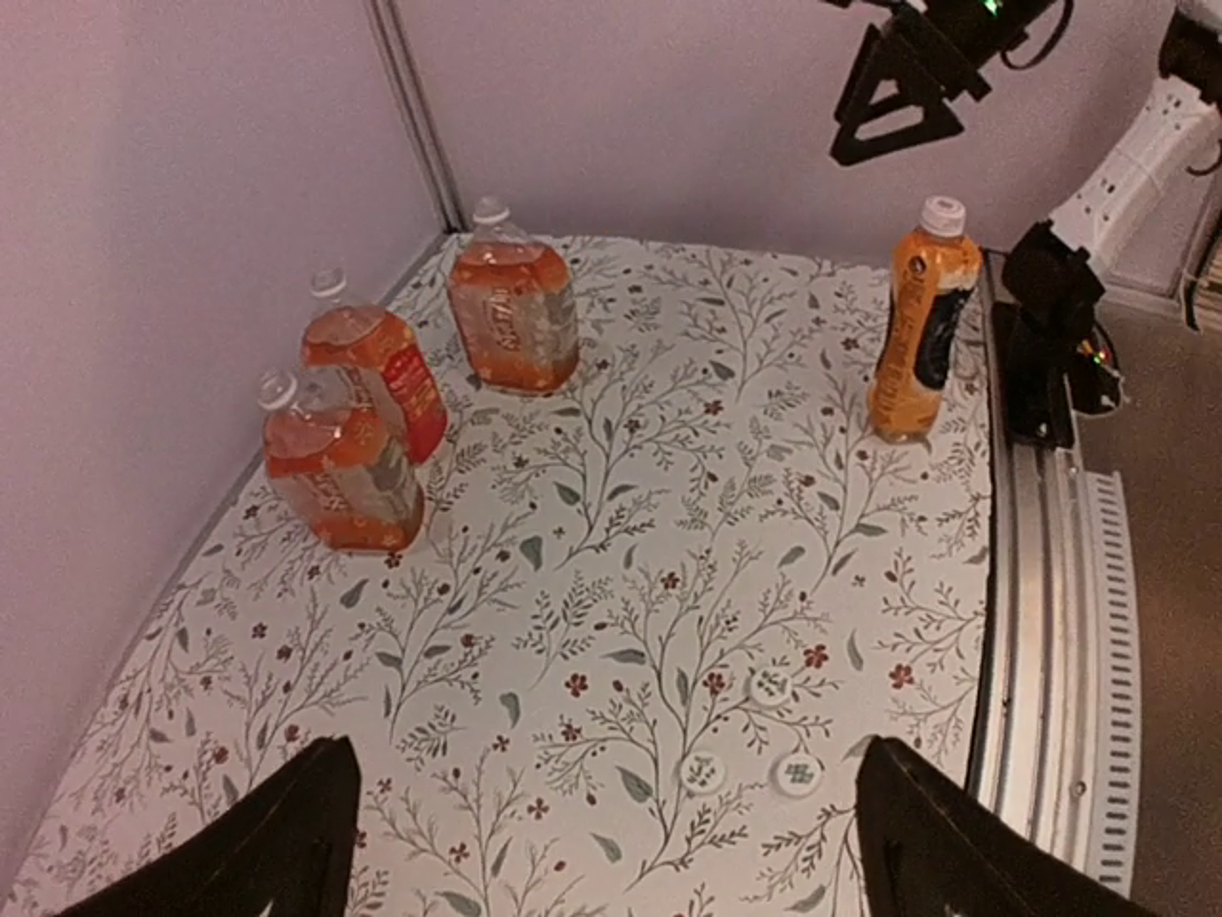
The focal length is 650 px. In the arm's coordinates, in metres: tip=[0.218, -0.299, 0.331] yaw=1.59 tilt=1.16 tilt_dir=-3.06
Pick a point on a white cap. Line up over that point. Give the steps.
White cap: pixel (944, 218)
Going straight down, the gripper lands at: (683, 879)
Offset right in the picture ≈ 0.212 m
Offset up in the picture ≈ 0.339 m
Picture right, in the arm's axes = (cos(yaw), sin(yaw)) = (cos(1.59), sin(1.59)) = (-0.019, 1.000)
Picture up, in the arm's axes = (-sin(yaw), cos(yaw)) = (-1.000, -0.019)
Move = offset right × picture right + offset up × picture up = 0.212 × (-0.019, 1.000) + 0.339 × (-1.000, -0.019) = (-0.343, 0.206) m
New position = tip + move = (0.218, -0.299) + (-0.343, 0.206) = (-0.125, -0.093) m
Length of the move = √((-0.343)² + 0.206²) = 0.400 m
Lined up to begin with (within 0.02 m)? 0.400 ≥ 0.02, so no
